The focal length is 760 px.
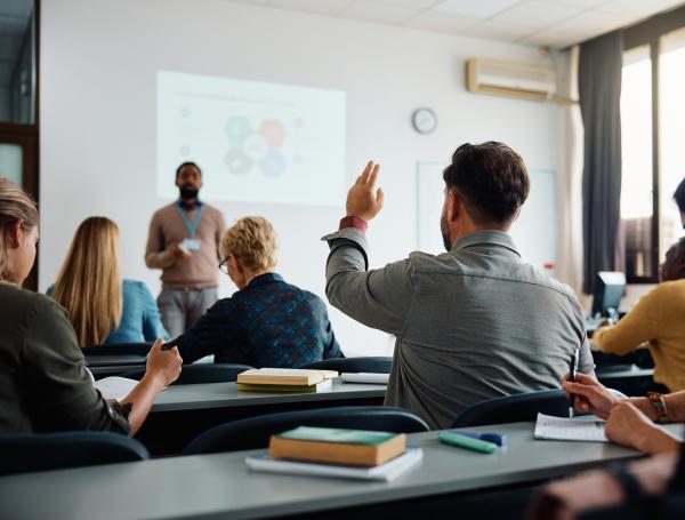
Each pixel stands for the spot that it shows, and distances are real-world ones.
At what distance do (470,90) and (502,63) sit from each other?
0.41 meters

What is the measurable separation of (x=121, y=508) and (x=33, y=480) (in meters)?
0.22

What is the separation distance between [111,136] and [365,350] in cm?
276

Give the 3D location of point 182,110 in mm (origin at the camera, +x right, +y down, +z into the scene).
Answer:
(-1260, -1174, 5992)

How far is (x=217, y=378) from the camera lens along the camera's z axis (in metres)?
2.50

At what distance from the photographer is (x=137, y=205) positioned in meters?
5.84

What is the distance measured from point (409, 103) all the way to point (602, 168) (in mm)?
1934

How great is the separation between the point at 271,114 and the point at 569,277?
132 inches

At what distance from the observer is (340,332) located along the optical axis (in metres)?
6.61

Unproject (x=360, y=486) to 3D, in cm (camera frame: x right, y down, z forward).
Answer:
(3, 32, 108)

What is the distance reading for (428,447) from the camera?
133 cm

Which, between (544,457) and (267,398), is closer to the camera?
(544,457)

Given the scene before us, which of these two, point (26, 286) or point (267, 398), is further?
point (26, 286)

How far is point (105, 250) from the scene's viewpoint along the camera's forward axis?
3496 mm

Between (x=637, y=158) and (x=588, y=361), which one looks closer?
(x=588, y=361)

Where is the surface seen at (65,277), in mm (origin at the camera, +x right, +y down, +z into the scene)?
(-1254, 78, 3457)

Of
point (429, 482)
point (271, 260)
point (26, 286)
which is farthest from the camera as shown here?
point (26, 286)

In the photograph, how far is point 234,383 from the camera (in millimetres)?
2426

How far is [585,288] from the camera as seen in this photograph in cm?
734

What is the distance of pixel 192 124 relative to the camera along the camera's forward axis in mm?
6020

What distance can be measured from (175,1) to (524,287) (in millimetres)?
4976

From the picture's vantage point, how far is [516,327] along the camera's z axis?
181 cm

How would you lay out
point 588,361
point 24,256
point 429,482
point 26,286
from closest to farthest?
point 429,482 → point 24,256 → point 588,361 → point 26,286
